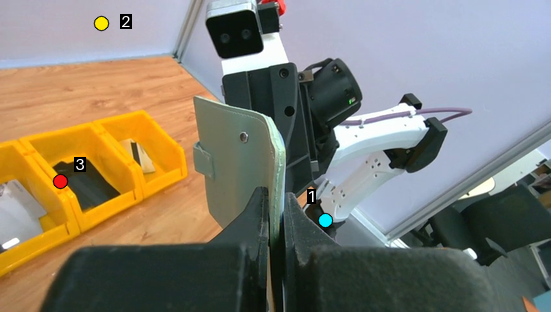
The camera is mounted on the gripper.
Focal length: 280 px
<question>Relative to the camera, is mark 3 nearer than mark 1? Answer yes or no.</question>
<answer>Yes</answer>
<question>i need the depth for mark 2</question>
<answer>Approximately 735 millimetres</answer>
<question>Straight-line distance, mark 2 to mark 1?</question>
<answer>Approximately 773 millimetres</answer>
